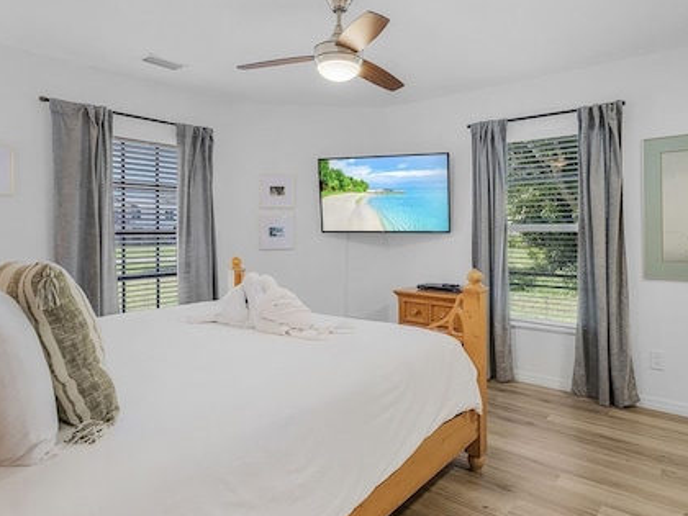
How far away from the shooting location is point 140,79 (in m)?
3.85

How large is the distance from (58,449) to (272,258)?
3.55m

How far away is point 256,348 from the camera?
213 cm

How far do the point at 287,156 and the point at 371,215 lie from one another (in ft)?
3.48

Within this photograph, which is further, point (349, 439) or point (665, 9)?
point (665, 9)

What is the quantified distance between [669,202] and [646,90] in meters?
0.85

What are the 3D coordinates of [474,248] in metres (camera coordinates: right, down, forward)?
(1.18, -0.10, 4.09)

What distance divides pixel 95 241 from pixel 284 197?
1768 millimetres

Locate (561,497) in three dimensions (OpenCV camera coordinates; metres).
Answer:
(1.06, 1.16, 2.25)

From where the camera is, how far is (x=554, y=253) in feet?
12.5

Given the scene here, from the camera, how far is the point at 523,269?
13.1ft

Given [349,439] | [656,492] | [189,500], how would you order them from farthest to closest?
[656,492]
[349,439]
[189,500]

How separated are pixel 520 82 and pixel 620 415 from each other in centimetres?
274

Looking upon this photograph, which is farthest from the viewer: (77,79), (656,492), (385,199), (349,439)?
(385,199)

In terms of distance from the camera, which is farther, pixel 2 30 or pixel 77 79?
pixel 77 79

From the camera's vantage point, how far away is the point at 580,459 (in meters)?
2.61

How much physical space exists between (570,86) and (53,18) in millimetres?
3669

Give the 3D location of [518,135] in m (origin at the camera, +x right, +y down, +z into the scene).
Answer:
(1.52, -1.07, 3.90)

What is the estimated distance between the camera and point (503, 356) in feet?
13.0

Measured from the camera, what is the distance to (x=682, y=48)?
10.2ft

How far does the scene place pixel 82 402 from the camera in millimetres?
1268

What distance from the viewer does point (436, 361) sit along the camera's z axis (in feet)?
7.11

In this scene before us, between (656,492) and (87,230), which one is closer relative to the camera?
(656,492)
